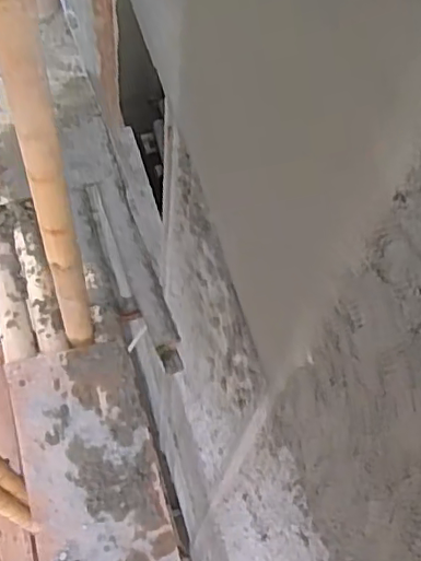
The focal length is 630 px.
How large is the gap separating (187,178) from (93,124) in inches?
12.72

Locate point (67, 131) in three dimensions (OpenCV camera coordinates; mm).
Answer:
(-390, -401, 1755)

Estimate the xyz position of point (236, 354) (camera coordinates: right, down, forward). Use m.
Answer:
(0.076, 0.217, 1.838)

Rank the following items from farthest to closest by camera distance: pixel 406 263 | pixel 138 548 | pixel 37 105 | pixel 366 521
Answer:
pixel 138 548
pixel 366 521
pixel 37 105
pixel 406 263

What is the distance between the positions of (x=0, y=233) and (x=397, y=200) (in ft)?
3.579

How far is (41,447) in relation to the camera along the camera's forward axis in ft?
4.361

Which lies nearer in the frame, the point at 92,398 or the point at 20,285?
the point at 92,398

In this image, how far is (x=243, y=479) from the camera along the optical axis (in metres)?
2.067

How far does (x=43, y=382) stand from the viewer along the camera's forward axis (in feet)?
4.602

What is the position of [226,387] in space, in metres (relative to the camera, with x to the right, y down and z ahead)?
(0.053, 0.350, 2.049)

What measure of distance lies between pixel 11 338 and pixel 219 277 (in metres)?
0.637

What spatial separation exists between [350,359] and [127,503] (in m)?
0.580

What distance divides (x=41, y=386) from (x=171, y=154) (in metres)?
0.953

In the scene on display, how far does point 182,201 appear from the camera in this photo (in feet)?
6.741

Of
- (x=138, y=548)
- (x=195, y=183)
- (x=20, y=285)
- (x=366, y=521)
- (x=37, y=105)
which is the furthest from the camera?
(x=195, y=183)

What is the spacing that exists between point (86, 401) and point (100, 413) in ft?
0.139

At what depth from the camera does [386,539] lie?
106.3 centimetres

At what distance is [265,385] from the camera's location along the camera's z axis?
161.0 cm

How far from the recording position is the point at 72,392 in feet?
4.626

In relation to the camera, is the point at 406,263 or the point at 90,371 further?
the point at 90,371

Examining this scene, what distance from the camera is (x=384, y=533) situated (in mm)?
1062

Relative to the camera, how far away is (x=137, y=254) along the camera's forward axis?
1592 millimetres

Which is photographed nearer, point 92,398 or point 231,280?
point 92,398
